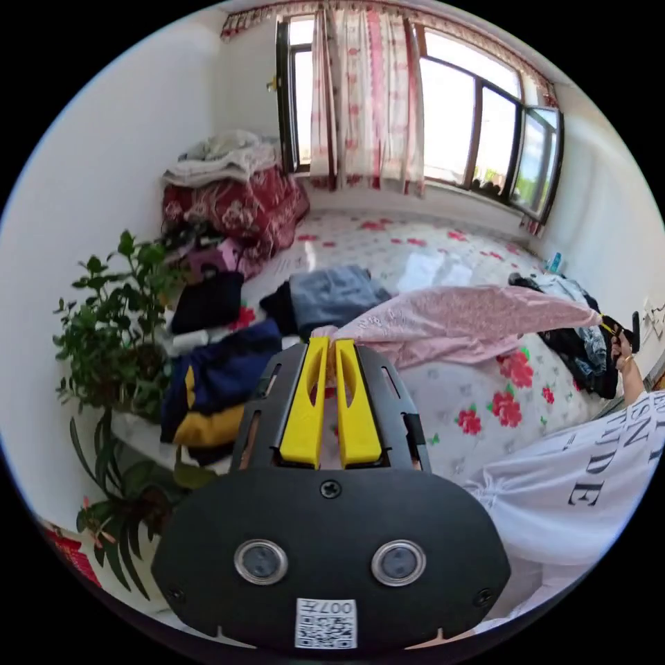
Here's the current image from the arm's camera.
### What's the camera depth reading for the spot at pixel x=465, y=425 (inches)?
~14.5 inches

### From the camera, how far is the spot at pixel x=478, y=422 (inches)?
~14.6 inches

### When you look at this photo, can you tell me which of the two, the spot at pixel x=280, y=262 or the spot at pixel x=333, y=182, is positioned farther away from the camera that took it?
the spot at pixel x=333, y=182

